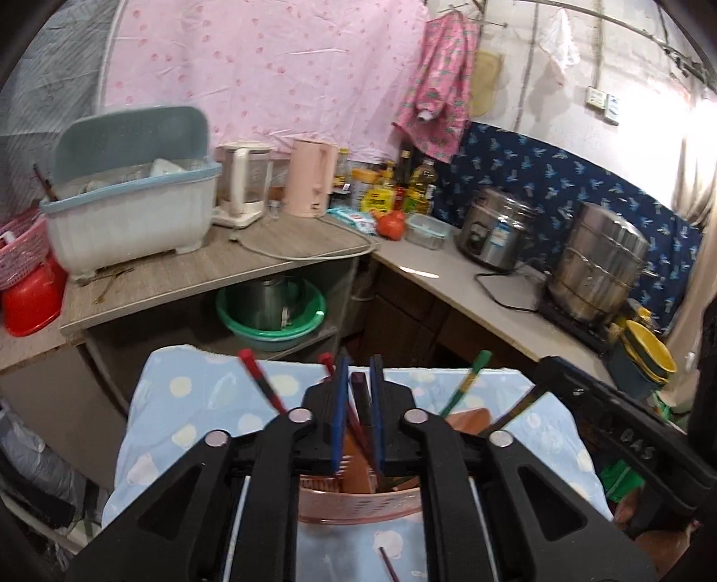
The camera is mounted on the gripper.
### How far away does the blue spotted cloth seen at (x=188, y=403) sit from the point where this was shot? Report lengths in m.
Approximately 0.293 m

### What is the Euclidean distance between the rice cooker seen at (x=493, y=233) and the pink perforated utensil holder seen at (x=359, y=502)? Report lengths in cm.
Approximately 84.9 cm

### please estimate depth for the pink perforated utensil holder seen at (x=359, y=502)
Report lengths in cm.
Approximately 16.3 cm

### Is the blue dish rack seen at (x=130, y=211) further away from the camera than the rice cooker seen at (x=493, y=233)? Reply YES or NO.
NO

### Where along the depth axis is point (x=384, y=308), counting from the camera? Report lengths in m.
Approximately 0.978 m

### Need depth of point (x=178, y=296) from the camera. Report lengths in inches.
Approximately 16.1 in

